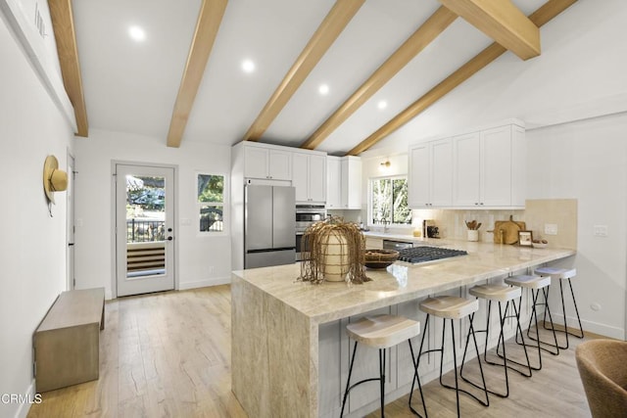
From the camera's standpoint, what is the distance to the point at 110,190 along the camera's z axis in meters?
4.69

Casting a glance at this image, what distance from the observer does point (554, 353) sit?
9.70 feet

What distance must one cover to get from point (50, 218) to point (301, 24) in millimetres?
3136

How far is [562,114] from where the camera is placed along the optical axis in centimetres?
354

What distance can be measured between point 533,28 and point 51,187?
535cm

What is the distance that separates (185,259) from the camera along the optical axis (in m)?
5.23

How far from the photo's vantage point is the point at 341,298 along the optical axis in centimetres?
157

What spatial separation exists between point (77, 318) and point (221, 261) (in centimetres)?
301

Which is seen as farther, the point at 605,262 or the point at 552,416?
the point at 605,262

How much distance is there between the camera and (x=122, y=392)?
2342 mm

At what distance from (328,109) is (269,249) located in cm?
247

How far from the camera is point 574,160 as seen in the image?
3523mm

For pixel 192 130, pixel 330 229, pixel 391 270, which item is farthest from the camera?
pixel 192 130

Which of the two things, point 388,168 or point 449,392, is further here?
point 388,168

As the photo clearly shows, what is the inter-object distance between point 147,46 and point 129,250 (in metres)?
3.05

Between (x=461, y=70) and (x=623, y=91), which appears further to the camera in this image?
(x=461, y=70)

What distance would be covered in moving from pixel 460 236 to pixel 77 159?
5727 mm

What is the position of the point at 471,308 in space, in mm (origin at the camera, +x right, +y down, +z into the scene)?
(1016, 642, 1995)

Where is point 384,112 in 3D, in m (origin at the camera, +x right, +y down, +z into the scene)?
(1.20, -1.63, 5.23)

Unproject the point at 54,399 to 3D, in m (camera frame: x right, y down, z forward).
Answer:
(-1.89, 1.40, 2.27)

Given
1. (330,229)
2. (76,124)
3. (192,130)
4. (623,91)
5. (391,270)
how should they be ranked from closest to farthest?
(330,229) → (391,270) → (623,91) → (76,124) → (192,130)

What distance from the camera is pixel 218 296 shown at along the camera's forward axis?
4844 mm

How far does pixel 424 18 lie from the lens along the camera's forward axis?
360 cm
